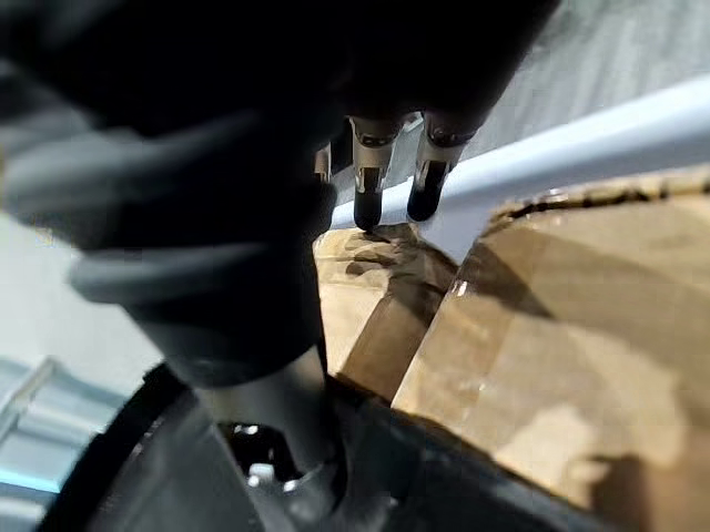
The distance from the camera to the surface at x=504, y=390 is 0.077 m.
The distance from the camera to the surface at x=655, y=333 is 0.060 m.
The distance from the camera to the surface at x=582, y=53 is 0.828 m.
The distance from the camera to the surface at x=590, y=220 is 0.080 m.
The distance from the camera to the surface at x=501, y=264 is 0.091 m.
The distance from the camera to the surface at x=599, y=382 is 0.063 m.
